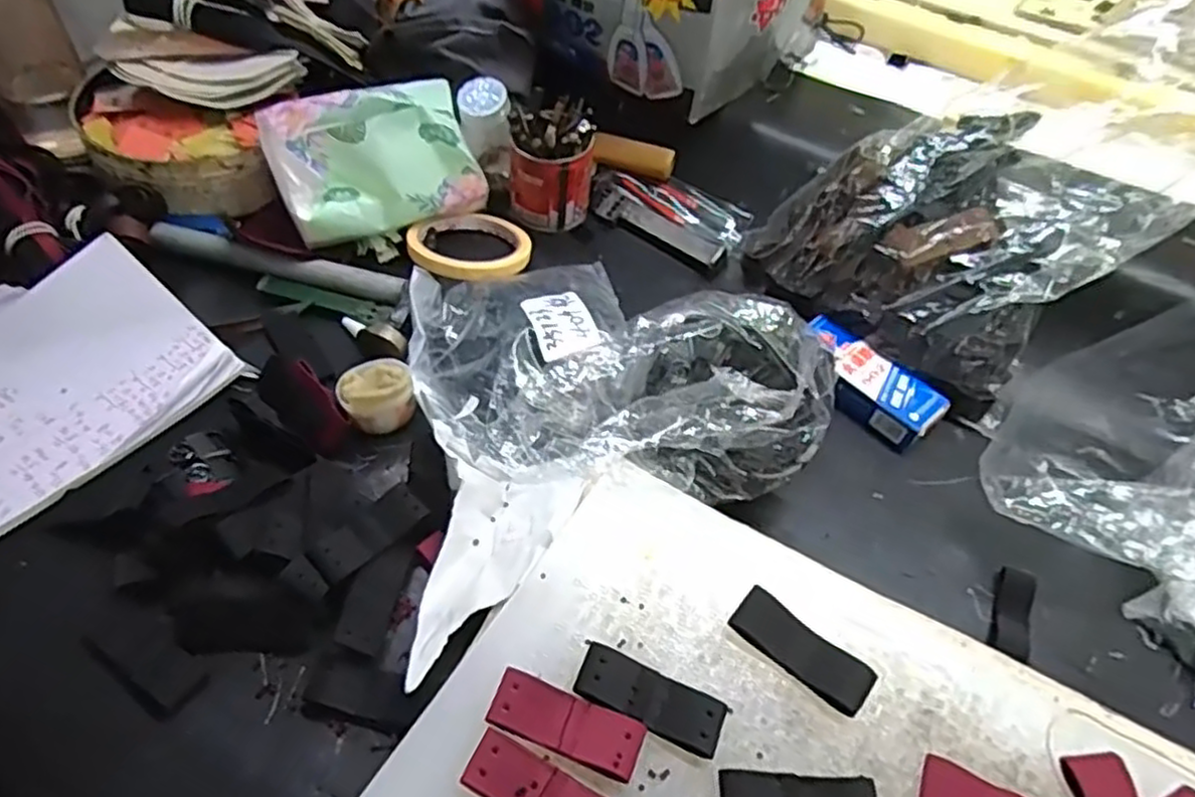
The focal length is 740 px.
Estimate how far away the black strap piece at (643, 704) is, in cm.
33.3
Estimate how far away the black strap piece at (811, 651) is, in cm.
35.0
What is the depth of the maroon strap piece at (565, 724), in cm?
32.3
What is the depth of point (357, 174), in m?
0.516
